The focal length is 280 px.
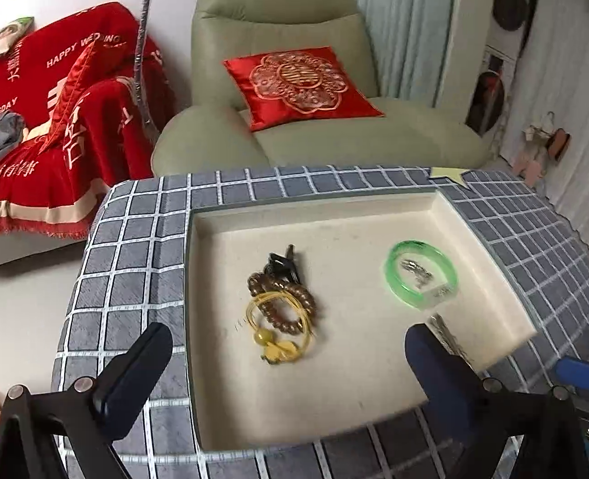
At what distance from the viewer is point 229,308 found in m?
0.217

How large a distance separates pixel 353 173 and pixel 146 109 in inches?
23.22

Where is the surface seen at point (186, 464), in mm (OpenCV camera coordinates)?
(-70, 147, 130)

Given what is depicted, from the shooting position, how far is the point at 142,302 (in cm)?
21.3

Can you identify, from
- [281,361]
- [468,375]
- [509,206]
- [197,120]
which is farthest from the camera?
[197,120]

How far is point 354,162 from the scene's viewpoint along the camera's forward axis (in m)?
0.608

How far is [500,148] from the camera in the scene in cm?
182.6

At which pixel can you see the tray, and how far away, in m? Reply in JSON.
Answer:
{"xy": [213, 343], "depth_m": 0.194}

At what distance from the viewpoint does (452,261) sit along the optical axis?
0.270 meters

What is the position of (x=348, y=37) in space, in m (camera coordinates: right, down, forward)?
(0.232, -0.859, 0.951)

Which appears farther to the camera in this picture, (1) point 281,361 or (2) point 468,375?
(1) point 281,361

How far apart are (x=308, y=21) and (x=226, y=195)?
3.358ft

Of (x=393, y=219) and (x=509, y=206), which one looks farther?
(x=509, y=206)

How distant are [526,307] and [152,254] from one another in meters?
0.372

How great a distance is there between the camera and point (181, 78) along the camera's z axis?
3.940ft

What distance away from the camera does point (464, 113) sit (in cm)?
109.6

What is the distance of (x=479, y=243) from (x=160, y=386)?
1.065 feet

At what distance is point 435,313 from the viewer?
22.2cm
